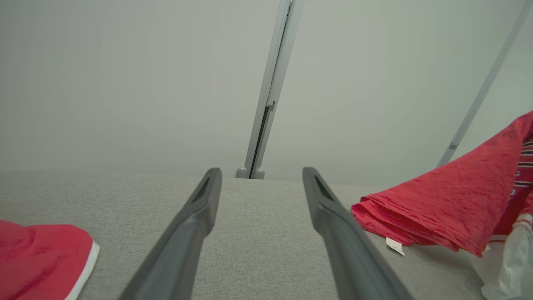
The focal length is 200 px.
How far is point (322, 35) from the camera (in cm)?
64.8
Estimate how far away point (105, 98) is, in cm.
55.1
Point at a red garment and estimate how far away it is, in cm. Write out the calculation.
Position in the image: (441, 208)
Edge pixels: (444, 165), (485, 246)
Size in the image = √((485 - 444)² + (246 - 165)²) = 91 px
Actual size ≈ 13.7 cm
Depth = focal length · actual size / size in the image = 200 · 13.7 / 91 = 30.1 cm
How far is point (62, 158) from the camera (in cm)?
57.8
